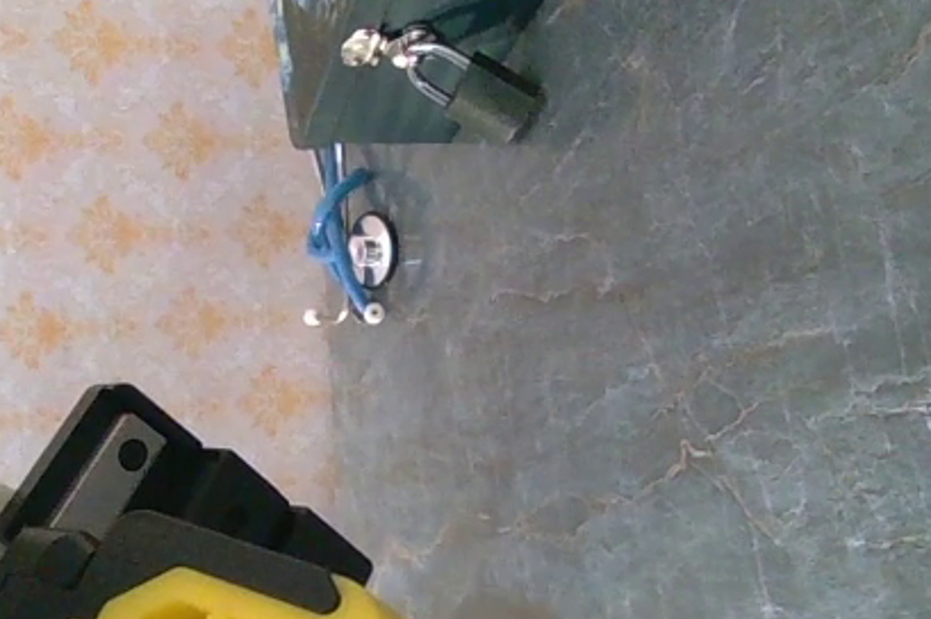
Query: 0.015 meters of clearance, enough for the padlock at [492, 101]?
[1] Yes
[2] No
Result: 2
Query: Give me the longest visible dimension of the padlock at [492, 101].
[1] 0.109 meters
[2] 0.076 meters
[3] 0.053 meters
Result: 3
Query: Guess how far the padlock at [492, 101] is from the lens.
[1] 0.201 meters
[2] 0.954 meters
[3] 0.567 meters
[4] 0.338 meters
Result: 4
